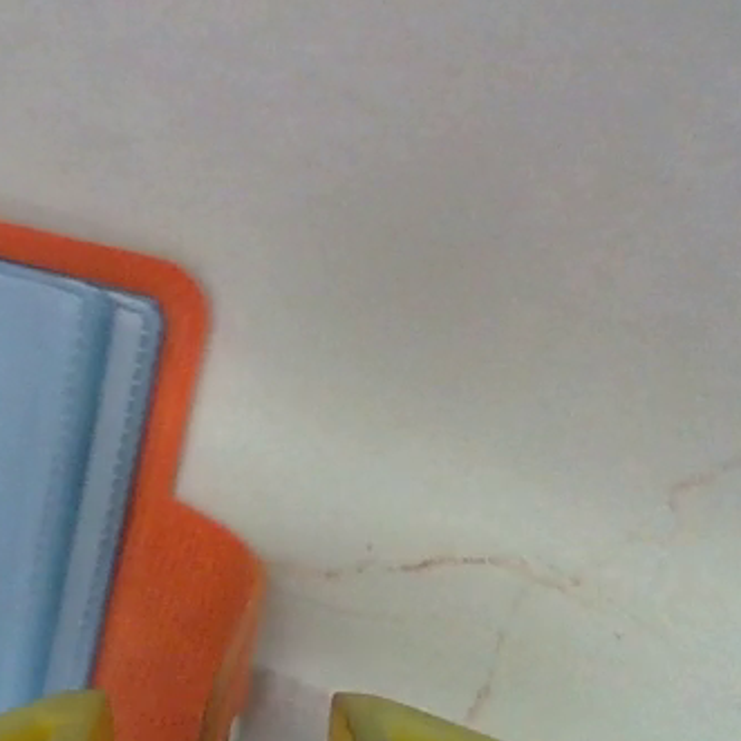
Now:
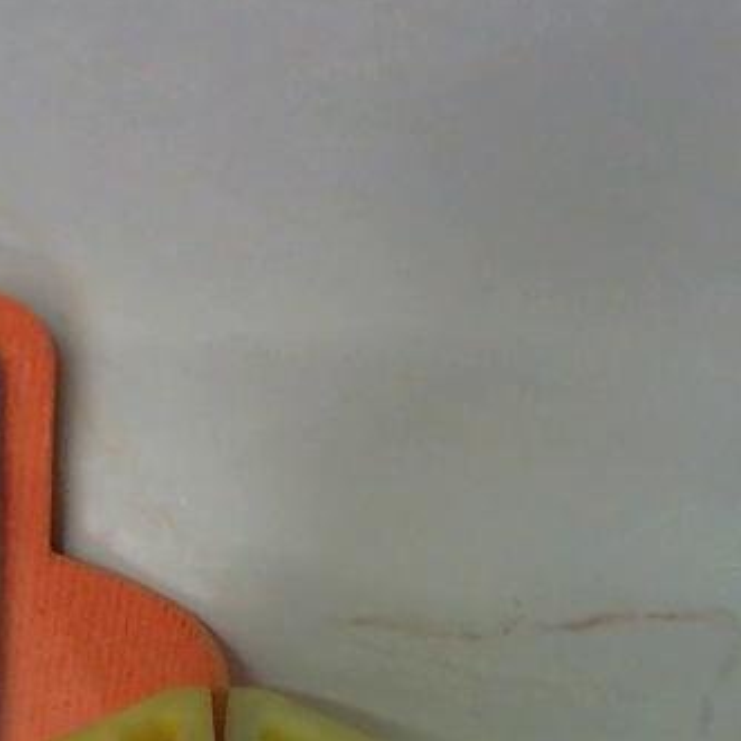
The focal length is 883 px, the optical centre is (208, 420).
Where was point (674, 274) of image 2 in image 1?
[497, 302]
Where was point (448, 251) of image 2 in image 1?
[339, 270]
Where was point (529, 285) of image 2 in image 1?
[396, 301]
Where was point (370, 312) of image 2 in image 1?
[276, 311]
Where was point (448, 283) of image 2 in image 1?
[337, 294]
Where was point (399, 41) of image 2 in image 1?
[317, 110]
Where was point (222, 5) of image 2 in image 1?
[186, 64]
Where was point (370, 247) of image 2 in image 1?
[281, 261]
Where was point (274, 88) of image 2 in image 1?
[219, 131]
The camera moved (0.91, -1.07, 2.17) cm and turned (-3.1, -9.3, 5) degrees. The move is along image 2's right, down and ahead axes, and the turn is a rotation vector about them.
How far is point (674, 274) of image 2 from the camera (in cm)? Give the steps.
Same point in image 1: (497, 302)
Lens distortion: small
Corrected for the turn = (497, 302) rotated by (3.1, 9.3, -5) degrees = (655, 209)
Disparity in y = 209 - 274 = -65 px
Pixels from centre = 209 - 420 = -211 px
Depth = (focal length * move down - pixels from centre * move ahead) / disparity = (883 * (-1.07) - (-211) * 2.17) / (-65) = (-944.81 - (-457.87)) / (-65) = -486.94 / (-65) = 7.5 cm
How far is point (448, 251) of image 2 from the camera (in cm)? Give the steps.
Same point in image 1: (339, 270)
Lens distortion: small
Corrected for the turn = (339, 270) rotated by (3.1, 9.3, -5) degrees = (476, 196)
Disparity in y = 196 - 251 = -55 px
Pixels from centre = 196 - 420 = -224 px
Depth = (focal length * move down - pixels from centre * move ahead) / disparity = (883 * (-1.07) - (-224) * 2.17) / (-55) = (-944.81 - (-486.08)) / (-55) = -458.73 / (-55) = 8.3 cm
